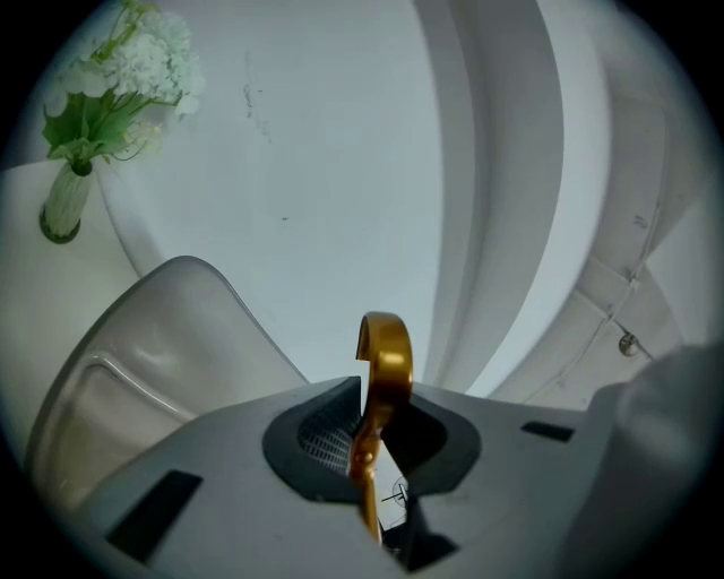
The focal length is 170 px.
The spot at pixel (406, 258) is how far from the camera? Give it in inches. 13.6
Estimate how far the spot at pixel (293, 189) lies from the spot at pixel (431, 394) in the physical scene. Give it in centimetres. 27.6
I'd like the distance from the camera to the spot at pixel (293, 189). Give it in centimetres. 21.3
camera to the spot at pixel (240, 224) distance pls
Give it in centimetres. 20.9
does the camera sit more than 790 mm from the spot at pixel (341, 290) No
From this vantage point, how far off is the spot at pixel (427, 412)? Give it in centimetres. 6.1
